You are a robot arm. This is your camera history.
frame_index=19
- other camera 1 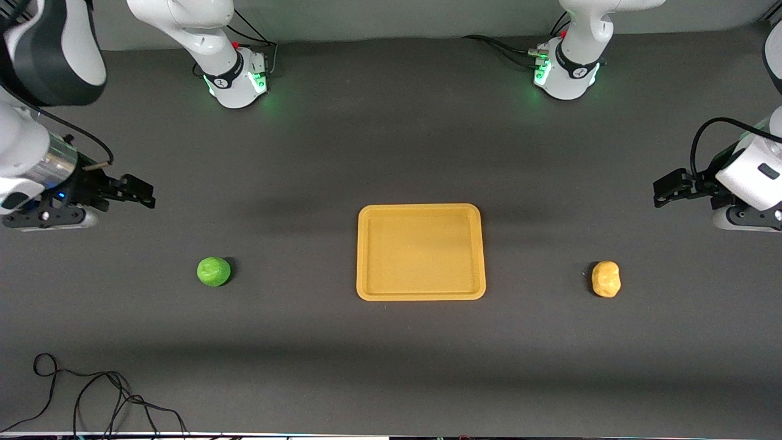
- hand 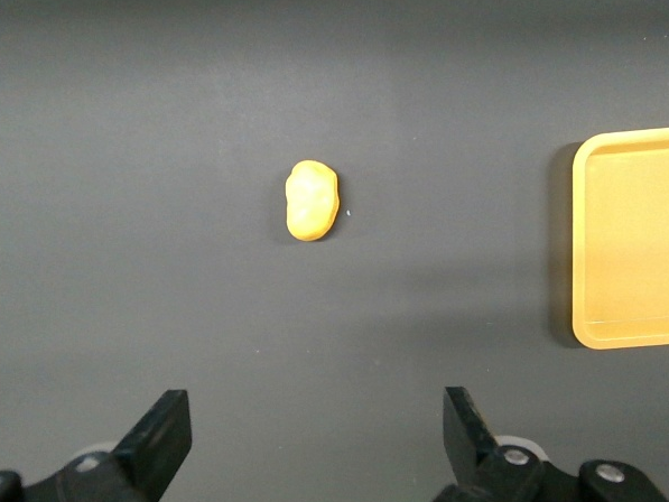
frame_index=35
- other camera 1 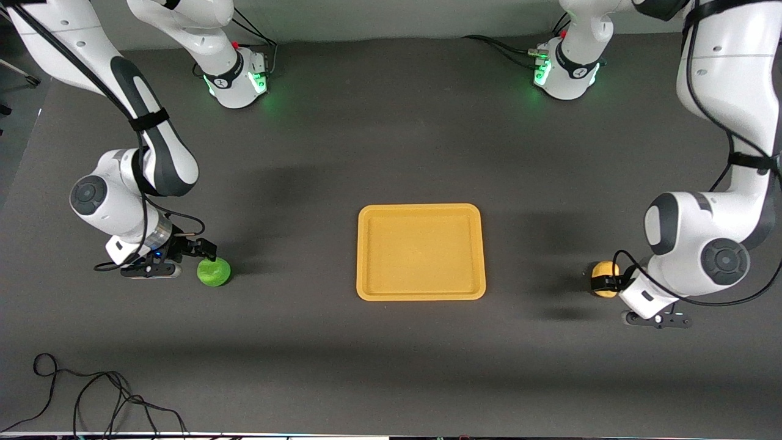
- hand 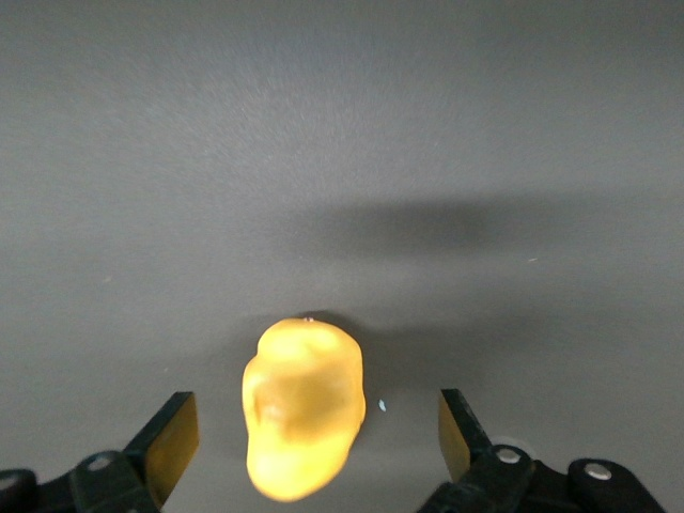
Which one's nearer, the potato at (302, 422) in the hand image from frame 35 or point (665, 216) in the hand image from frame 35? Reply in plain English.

Between the potato at (302, 422) in the hand image from frame 35 and point (665, 216) in the hand image from frame 35, the lens is nearest to the potato at (302, 422) in the hand image from frame 35.

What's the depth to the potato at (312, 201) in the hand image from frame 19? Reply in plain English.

The distance from the camera to the potato at (312, 201) in the hand image from frame 19 comes out to 48.9 cm.

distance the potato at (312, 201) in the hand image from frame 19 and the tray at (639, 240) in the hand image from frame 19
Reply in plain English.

In the real scene, the potato at (312, 201) in the hand image from frame 19 and the tray at (639, 240) in the hand image from frame 19 are separated by 40.7 cm, point to point.

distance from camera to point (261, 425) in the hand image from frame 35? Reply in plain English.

Point (261, 425) in the hand image from frame 35 lies at roughly 19.0 cm from the camera.

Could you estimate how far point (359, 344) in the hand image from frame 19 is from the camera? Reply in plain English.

The distance between the lens and point (359, 344) in the hand image from frame 19 is 57.2 cm.

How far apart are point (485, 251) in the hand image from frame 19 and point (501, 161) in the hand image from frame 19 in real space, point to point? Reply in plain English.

The vector from point (485, 251) in the hand image from frame 19 to point (501, 161) in the hand image from frame 19 has a length of 11.2 cm.

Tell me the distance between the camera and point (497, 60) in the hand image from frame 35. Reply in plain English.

The depth of point (497, 60) in the hand image from frame 35 is 20.4 cm.

